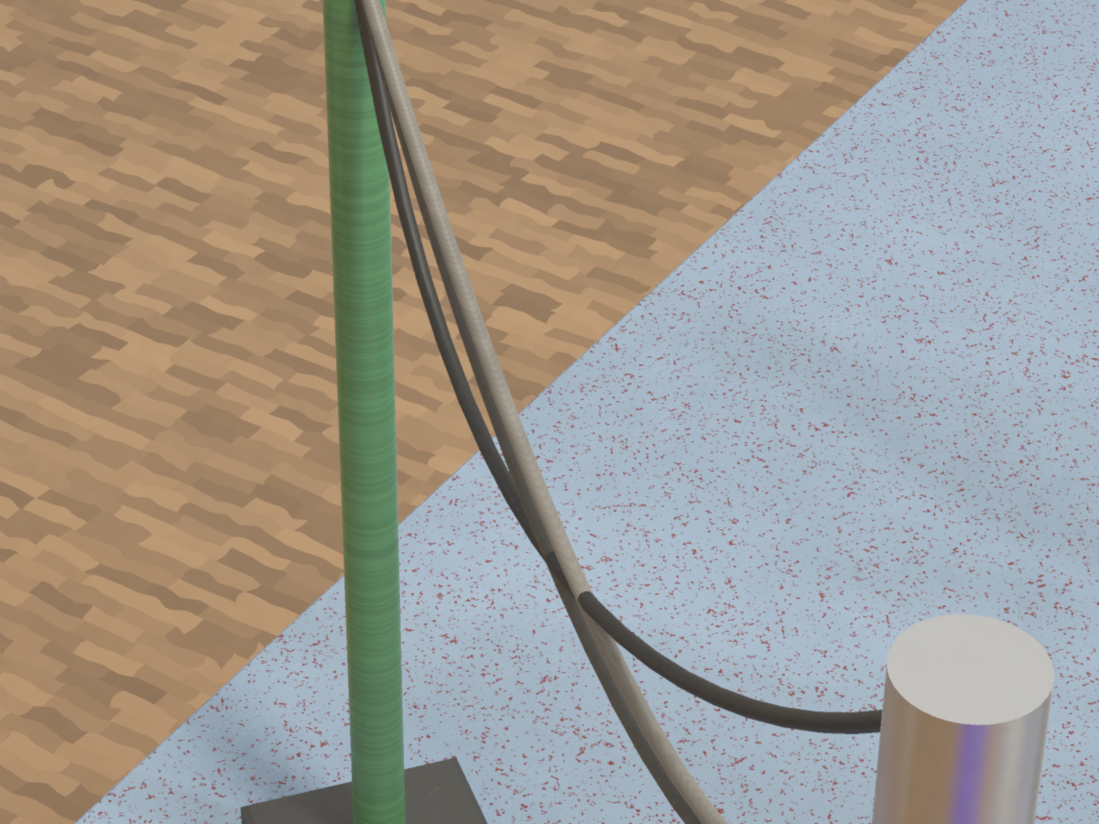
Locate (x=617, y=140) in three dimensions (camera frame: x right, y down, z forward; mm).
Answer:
(63, -250, 3039)

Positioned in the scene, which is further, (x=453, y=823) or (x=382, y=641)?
(x=453, y=823)

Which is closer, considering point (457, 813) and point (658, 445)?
point (457, 813)

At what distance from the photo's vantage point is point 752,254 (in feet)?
4.069

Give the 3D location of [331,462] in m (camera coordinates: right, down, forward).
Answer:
(-0.176, 0.041, 2.649)

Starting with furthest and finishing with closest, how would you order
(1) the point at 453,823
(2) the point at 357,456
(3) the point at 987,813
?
(1) the point at 453,823
(2) the point at 357,456
(3) the point at 987,813

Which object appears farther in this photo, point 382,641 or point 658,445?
point 658,445

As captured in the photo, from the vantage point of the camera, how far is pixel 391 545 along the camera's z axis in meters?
0.890

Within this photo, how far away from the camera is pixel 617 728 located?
3.377ft

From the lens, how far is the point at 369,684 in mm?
916

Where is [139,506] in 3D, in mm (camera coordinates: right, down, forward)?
(-324, 75, 2602)

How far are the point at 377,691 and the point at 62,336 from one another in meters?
1.907

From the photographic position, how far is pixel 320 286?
2848 millimetres

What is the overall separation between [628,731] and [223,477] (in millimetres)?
1970

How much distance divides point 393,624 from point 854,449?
0.284 meters

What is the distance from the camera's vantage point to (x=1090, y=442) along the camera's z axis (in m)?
1.149

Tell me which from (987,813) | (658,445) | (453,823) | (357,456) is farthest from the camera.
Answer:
(658,445)

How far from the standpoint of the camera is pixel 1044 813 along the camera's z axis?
1001mm

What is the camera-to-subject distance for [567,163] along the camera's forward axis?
300.7 centimetres

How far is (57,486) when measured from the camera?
2622 millimetres

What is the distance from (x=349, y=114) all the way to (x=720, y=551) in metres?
0.335

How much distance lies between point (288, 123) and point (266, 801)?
6.952 ft

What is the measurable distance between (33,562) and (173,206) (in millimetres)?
503
